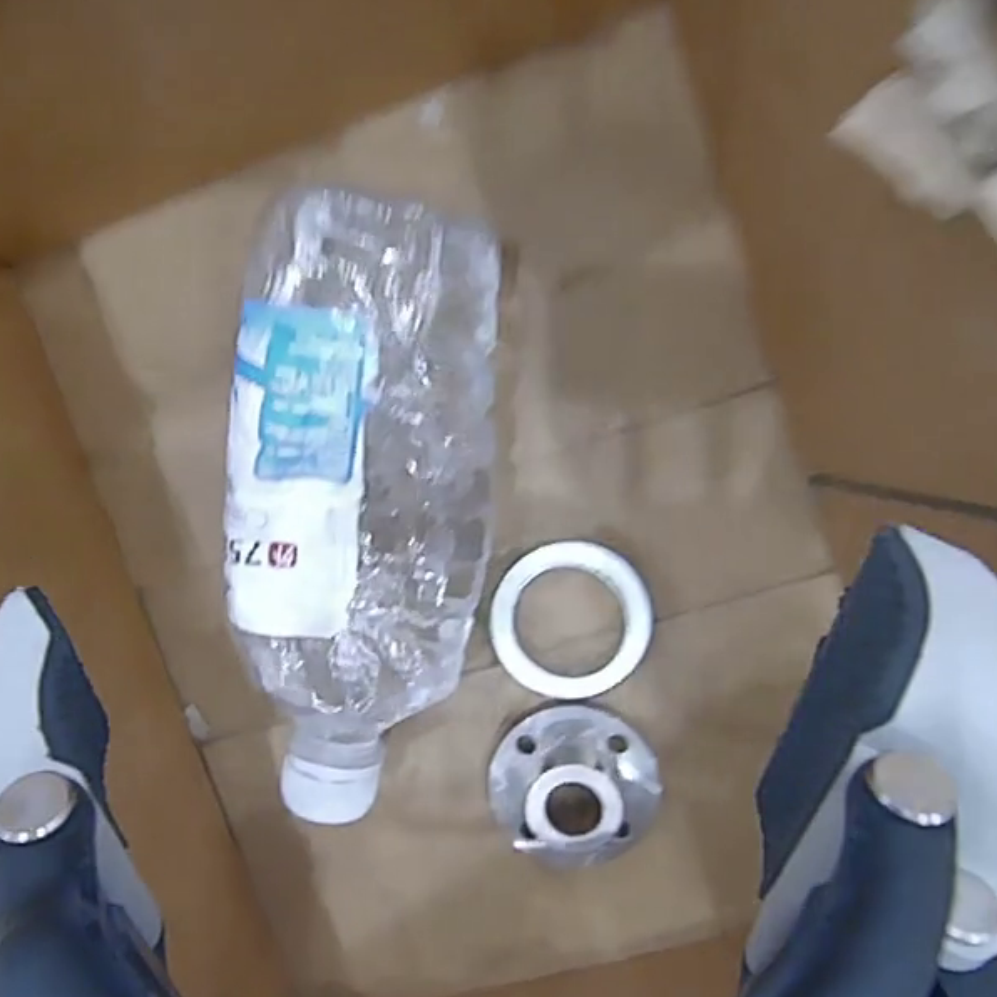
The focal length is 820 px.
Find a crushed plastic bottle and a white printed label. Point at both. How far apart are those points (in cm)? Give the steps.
Crushed plastic bottle: pixel (367, 330), depth ≈ 22.4 cm
White printed label: pixel (306, 367), depth ≈ 21.4 cm
Gap in the image plane ≈ 1.8 cm
Depth gap = 22.4 - 21.4 = 1.0 cm
Straight-line distance = √(gap in the image plane² + depth gap²) = √(1.8² + 1.0²) = 2.1 cm
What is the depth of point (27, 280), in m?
0.262
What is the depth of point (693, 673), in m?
0.259
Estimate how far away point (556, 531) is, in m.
0.258
